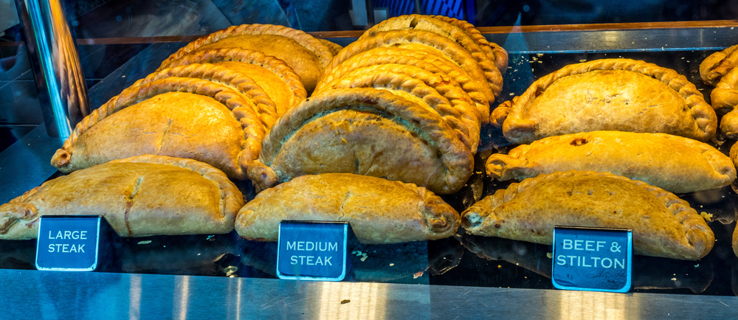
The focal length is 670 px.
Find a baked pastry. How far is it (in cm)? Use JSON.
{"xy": [592, 210], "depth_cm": 54.5}
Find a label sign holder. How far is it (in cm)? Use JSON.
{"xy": [592, 259], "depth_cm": 49.8}
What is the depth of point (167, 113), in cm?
71.2
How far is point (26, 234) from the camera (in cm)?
62.2
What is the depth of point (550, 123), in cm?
71.1
